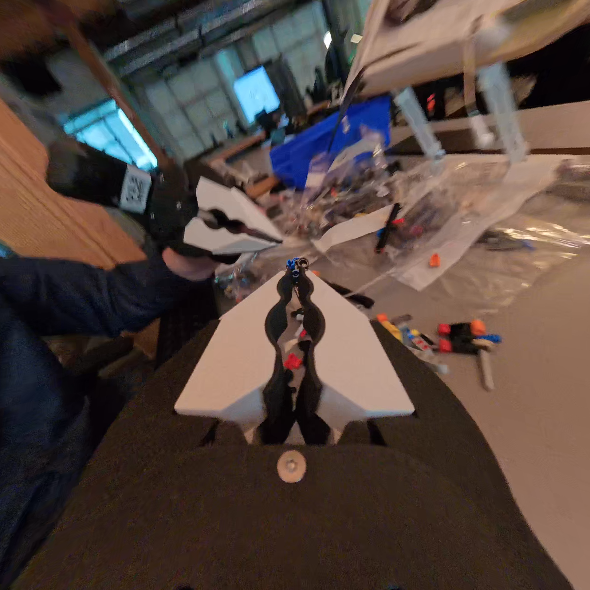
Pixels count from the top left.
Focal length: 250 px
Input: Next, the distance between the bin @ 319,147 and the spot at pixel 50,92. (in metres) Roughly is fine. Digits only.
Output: 6.52
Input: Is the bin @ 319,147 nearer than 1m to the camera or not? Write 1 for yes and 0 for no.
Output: 1
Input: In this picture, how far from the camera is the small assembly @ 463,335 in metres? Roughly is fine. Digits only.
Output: 0.19
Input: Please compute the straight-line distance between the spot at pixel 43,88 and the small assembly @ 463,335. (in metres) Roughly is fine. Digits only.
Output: 6.94
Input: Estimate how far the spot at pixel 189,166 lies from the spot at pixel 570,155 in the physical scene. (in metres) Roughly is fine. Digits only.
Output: 0.46
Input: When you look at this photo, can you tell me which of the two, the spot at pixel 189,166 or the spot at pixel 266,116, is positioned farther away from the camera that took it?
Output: spot at pixel 266,116
